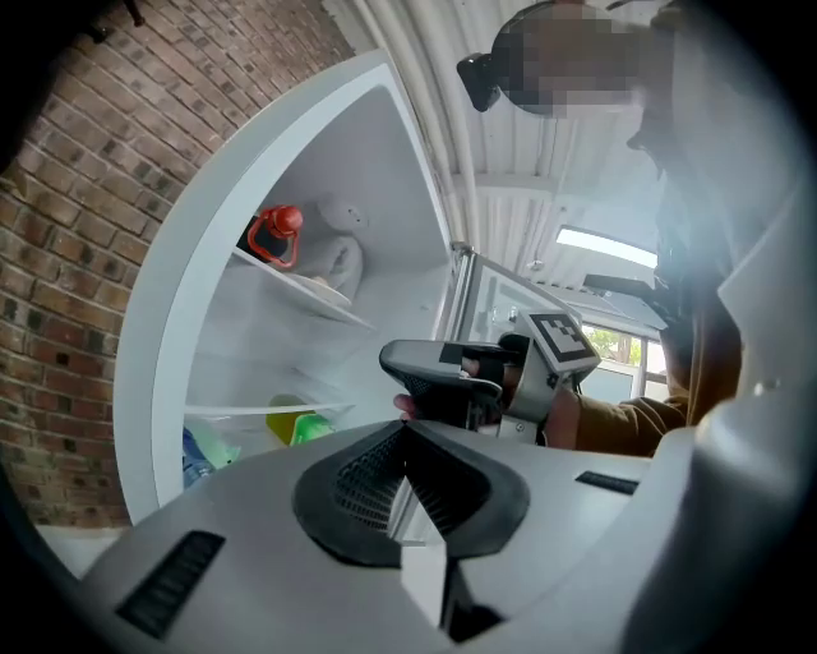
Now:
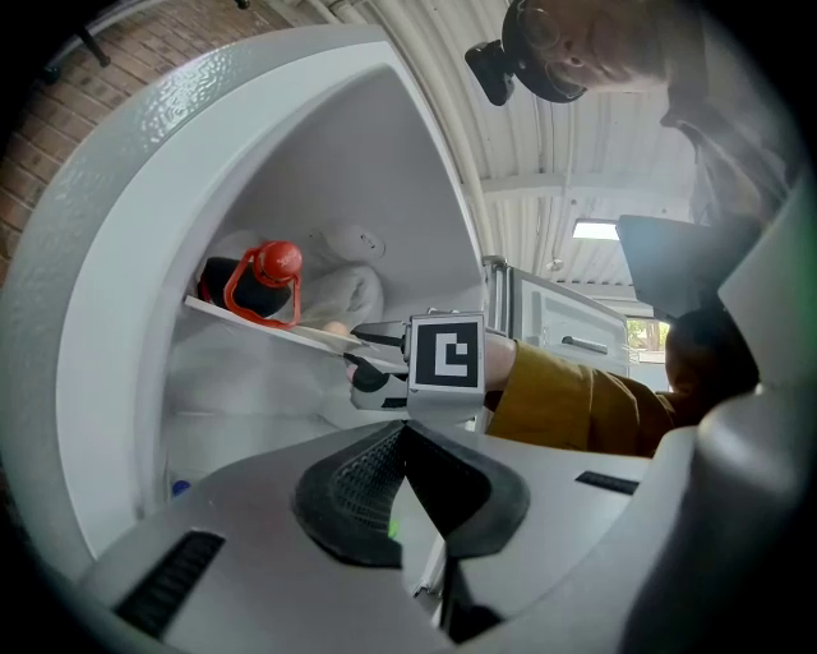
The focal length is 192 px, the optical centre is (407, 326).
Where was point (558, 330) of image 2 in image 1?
[506, 310]
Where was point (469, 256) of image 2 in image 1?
[438, 241]
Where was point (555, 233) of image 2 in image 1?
[541, 235]
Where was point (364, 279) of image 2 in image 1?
[347, 247]
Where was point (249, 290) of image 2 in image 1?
[263, 237]
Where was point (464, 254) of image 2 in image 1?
[434, 240]
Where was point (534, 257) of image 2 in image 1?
[518, 255]
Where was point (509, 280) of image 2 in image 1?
[472, 264]
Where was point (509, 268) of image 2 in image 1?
[475, 255]
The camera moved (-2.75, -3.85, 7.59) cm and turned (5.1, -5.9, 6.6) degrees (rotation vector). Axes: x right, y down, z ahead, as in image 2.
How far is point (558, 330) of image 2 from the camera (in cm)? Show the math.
In image 1: (506, 310)
Lens distortion: too large to triangulate
Estimated depth ≈ 34.0 cm
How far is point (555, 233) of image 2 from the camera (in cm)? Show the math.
In image 1: (541, 235)
Lens distortion: too large to triangulate
Estimated depth ≈ 172.4 cm
